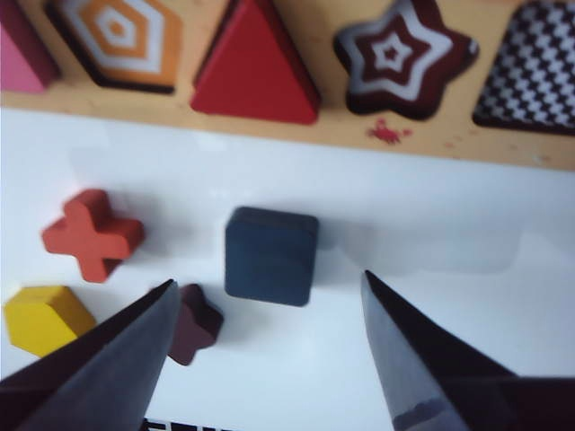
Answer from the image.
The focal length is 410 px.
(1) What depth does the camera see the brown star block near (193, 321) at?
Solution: Estimated at 0.164m.
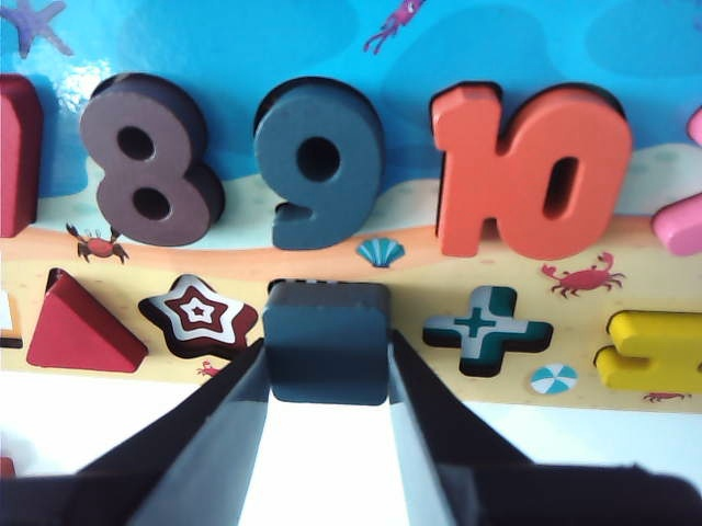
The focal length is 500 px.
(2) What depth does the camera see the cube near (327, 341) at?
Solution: Estimated at 0.122m.
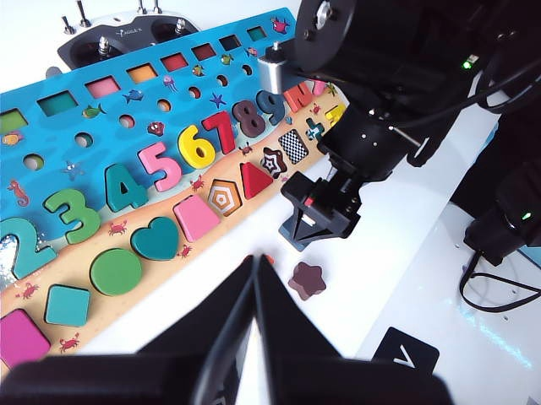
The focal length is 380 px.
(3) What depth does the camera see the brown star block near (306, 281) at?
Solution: Estimated at 0.362m.
